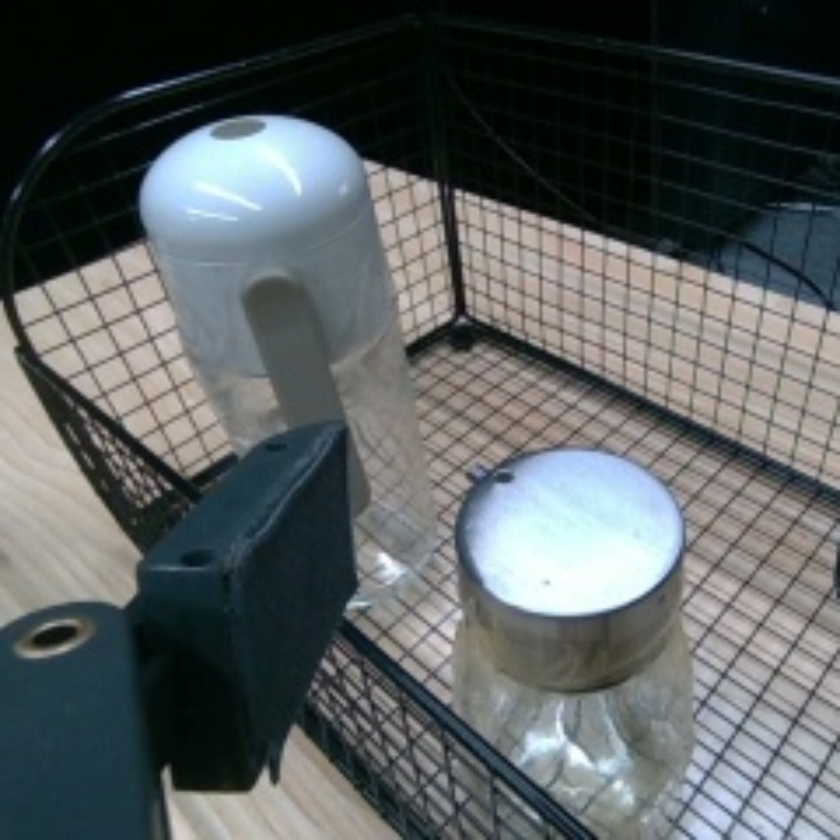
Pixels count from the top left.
If the image were rotated 90 degrees clockwise, would the jar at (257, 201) be above or below the silver lid?
Above
With x counting up from the image's left edge, would assigning the jar's x to the silver lid by mistake give an x that is too large or too small?
Too small
In a coordinate system for this image where y increases upward, would the jar get a higher y value than the silver lid?
Yes
Of right or left, which half of the picture contains the part of the basket at (628, 313)?
Right
